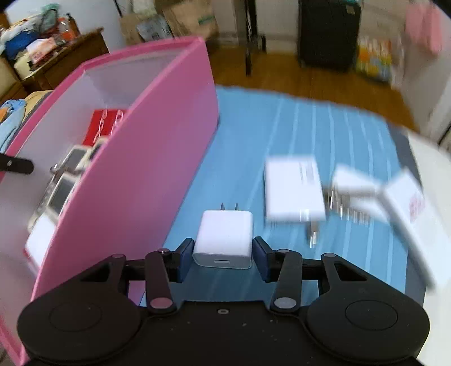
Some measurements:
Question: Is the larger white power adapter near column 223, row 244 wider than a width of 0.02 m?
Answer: Yes.

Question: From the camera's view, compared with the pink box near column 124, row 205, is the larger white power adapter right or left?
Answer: Right.

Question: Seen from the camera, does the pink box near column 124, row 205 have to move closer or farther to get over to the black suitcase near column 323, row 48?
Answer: Farther.

